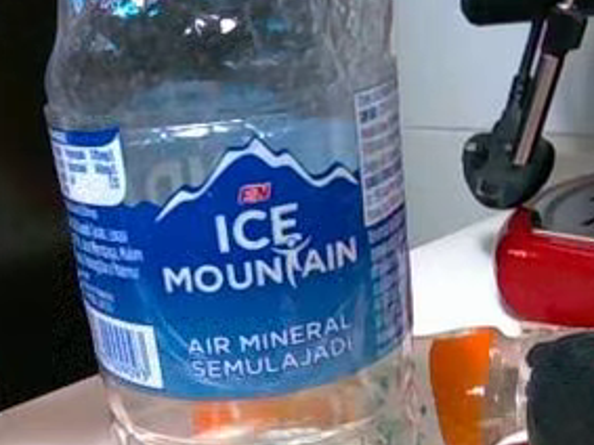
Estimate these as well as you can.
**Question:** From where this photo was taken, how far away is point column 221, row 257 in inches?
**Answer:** 5.1 inches

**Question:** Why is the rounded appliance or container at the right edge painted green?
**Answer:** It's red, not green.

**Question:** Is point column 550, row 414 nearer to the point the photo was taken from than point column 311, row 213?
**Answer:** Yes

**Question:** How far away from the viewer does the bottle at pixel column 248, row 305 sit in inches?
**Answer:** 5.2 inches

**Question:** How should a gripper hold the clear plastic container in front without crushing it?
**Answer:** Grip it gently around the sides with light, even pressure, since thin plastic dents easily.

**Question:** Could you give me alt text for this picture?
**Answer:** A clear plastic Ice Mountain mineral water bottle with a blue label stands in front of a red object and another item with an orange band.

